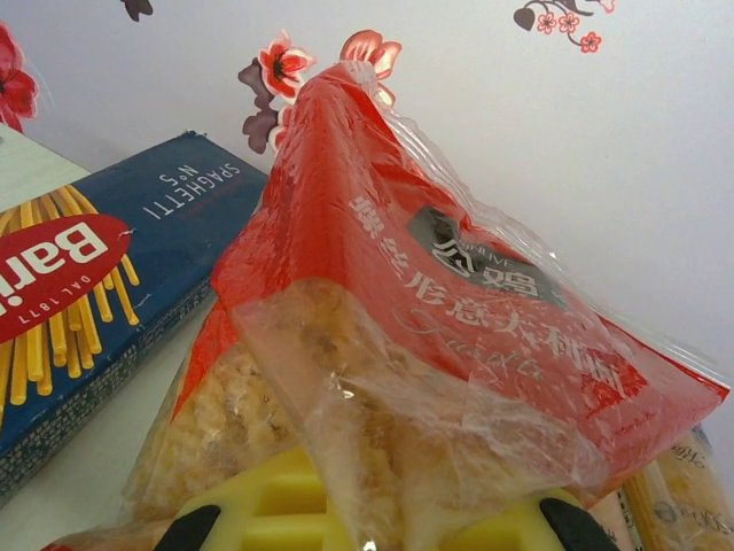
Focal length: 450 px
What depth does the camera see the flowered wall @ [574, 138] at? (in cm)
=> 31.8 centimetres or so.
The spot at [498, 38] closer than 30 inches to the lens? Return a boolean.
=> True
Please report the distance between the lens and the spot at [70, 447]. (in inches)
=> 5.7 inches, roughly.
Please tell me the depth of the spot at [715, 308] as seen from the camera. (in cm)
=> The camera is 35.0 centimetres from the spot at [715, 308].
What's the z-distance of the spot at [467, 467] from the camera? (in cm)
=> Looks like 7.1 centimetres.
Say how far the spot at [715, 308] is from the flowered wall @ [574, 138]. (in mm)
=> Close to 181 millimetres.
